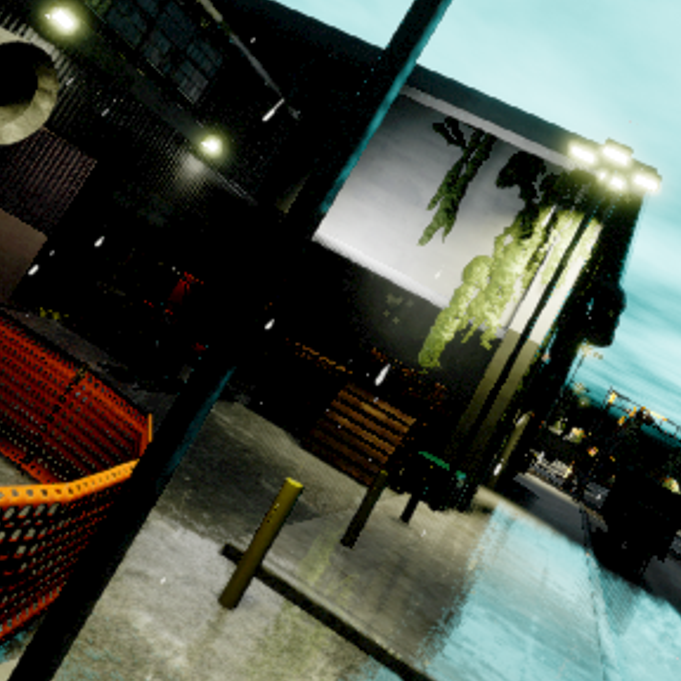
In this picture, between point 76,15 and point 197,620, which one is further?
point 76,15

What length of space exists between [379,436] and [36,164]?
9.82 metres

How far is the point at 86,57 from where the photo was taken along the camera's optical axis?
15.2m

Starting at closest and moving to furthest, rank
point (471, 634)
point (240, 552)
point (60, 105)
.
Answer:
point (240, 552)
point (471, 634)
point (60, 105)

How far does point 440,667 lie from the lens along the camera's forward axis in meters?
8.95

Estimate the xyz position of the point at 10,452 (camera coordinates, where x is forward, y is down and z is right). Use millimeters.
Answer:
(8829, 1104, -3379)

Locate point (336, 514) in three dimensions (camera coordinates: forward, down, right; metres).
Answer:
(13.36, 2.84, 0.08)

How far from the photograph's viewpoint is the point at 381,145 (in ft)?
74.9

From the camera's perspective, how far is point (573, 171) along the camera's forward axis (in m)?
20.3

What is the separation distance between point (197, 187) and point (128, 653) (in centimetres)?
1556

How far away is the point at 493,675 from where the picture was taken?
31.5 feet

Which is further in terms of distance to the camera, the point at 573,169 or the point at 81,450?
the point at 573,169

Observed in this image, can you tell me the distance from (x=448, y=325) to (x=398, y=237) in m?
3.08

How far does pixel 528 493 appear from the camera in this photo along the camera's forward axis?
124 feet

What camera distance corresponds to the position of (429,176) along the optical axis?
22225mm

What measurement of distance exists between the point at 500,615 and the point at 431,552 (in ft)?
6.96

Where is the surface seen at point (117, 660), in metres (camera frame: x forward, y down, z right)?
(6.25, 2.32, -1.57)

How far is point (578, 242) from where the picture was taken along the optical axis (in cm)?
1826

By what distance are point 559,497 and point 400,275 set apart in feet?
94.7

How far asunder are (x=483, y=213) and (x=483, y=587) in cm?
1140

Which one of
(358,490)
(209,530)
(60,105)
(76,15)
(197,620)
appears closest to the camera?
(197,620)

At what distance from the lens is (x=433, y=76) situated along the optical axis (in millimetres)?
21557

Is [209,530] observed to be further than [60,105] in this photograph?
No
